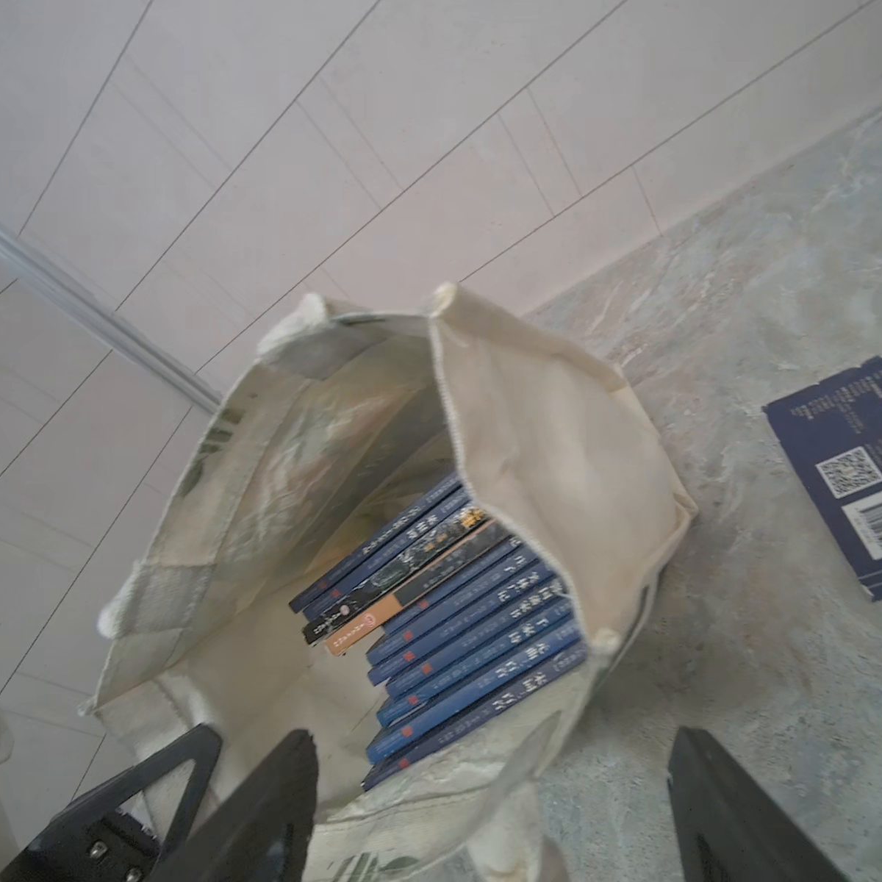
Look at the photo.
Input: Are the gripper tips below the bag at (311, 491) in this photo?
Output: yes
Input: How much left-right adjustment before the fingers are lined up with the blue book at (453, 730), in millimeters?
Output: left: 25
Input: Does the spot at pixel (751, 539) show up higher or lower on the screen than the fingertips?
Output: higher
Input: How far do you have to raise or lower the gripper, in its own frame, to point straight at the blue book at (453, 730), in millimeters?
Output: down: 148
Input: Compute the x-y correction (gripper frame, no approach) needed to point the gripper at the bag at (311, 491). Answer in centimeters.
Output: left: 10.3; down: 4.6
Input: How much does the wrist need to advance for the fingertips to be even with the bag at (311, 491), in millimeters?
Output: 169
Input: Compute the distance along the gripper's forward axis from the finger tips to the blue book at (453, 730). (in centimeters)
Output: 11.2
